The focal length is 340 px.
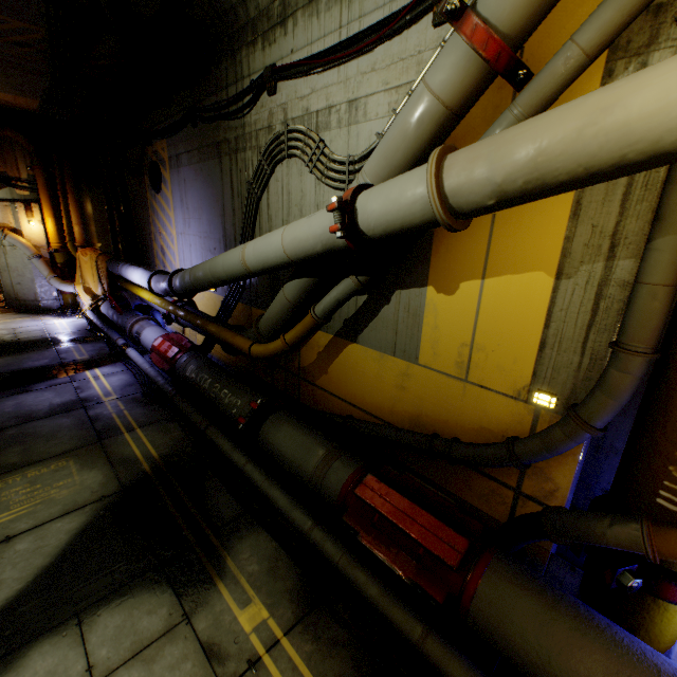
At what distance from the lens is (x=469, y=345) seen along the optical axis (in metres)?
3.84

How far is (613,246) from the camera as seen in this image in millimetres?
2781

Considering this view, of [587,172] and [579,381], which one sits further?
[579,381]

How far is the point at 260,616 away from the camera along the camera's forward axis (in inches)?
130

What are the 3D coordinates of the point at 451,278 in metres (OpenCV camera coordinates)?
(1.28, -0.68, 3.84)

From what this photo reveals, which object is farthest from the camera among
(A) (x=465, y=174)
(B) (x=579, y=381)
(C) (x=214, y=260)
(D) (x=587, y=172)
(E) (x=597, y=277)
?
(C) (x=214, y=260)

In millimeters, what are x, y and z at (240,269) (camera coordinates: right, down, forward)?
(-1400, -991, 4844)

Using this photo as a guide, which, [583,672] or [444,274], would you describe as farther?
[444,274]

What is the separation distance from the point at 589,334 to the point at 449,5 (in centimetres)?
285

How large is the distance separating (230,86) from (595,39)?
5.98 meters

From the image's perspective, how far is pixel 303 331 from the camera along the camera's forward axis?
4789 millimetres

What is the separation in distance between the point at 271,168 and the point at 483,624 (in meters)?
6.43

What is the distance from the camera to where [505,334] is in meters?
3.54

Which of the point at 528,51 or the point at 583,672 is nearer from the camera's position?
the point at 583,672

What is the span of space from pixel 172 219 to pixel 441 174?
353 inches

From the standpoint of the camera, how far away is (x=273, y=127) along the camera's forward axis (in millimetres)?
5566

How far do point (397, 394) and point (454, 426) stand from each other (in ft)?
2.90

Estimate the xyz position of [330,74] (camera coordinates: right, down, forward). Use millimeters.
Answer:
(-106, -3524, 4520)

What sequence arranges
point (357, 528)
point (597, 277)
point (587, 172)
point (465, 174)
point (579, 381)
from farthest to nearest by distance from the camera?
point (357, 528) > point (579, 381) > point (597, 277) > point (465, 174) > point (587, 172)

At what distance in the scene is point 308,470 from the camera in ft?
14.6

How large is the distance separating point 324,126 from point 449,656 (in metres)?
6.05

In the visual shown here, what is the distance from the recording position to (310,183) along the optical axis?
519cm

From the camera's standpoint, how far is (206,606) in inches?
132
